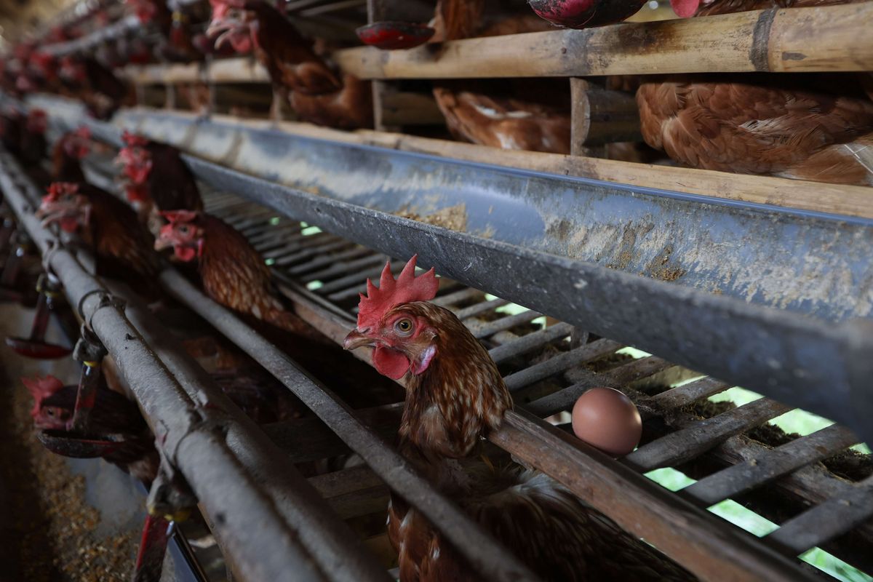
Seen from the camera, which is farther off, the brown egg or point (x=680, y=112)?
=> It would be point (x=680, y=112).
Is point (x=737, y=316) more than 700 millimeters from where the picture was taken? Return a boolean.
=> False
If I'm looking through this camera, how far away is point (x=145, y=456) (mm)? A rough figure will do.
=> Around 678 millimeters.
Now find how far the brown egg at (x=607, y=420) is from point (x=737, y=316). Report lengths in mm. A rough figure will do.
=> Straight line: 171 millimeters.
i need the depth for point (x=752, y=34)
Report lengths in mm. A rough figure will do.
=> Roughly 481 millimeters.
How long would a straight line from point (x=680, y=112) to point (x=752, y=34) be (mm)? A rough figure will do.
=> About 110 millimeters apart.
